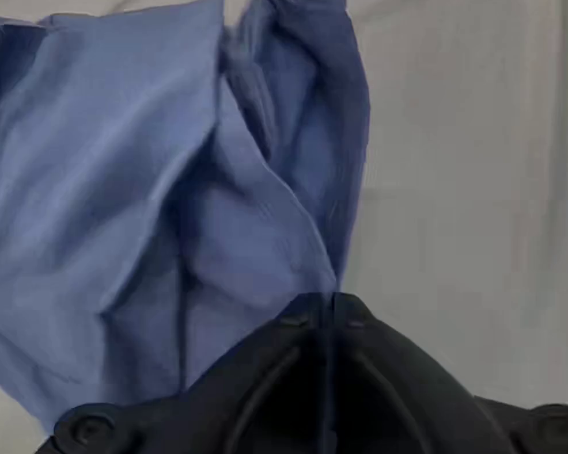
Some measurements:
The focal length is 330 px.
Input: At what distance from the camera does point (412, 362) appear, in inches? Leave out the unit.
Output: 2.9
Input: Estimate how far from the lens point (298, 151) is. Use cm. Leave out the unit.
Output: 13.3
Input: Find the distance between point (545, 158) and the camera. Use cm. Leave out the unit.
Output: 14.1
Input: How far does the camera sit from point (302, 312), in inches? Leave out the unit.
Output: 3.9
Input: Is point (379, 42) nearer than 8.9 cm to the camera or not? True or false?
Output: False.
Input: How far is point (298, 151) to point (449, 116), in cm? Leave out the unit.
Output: 8.8
